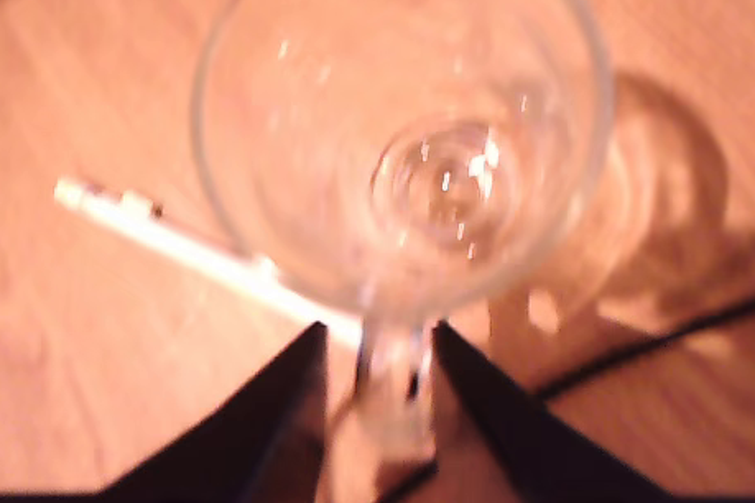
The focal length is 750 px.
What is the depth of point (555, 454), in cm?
8.6
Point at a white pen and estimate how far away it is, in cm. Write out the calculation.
Position in the image: (129, 216)
Opposite edges: (60, 180), (360, 327)
Span in pixels = sqrt((360 - 60)**2 + (327 - 180)**2) = 334 px
Real span ~ 10.9 cm
Distance = focal length * real span / span in pixels = 750 * 10.9 / 334 = 24.5 cm
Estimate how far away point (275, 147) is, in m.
0.23
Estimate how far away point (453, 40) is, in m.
0.23
